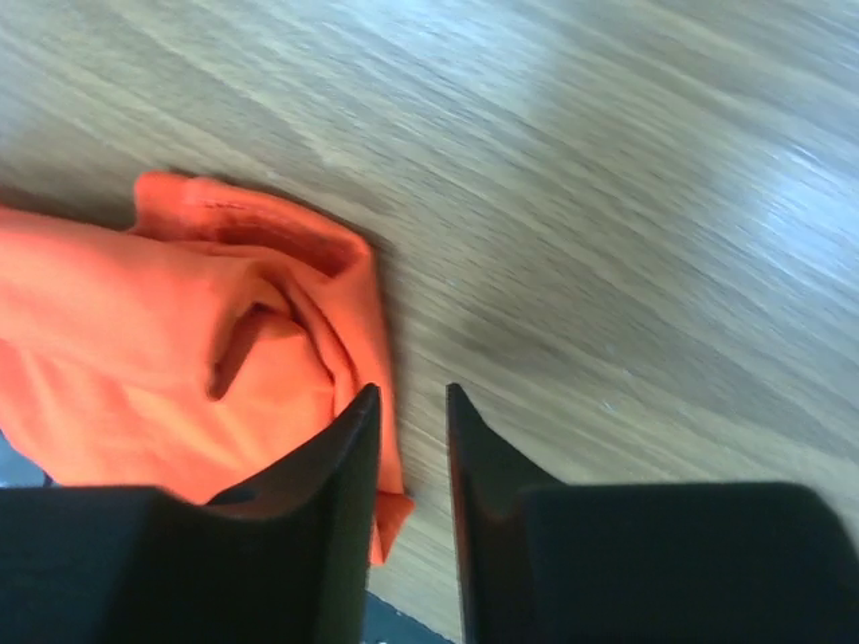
**Question:** The orange cloth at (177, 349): left or right of the hand?
**Answer:** left

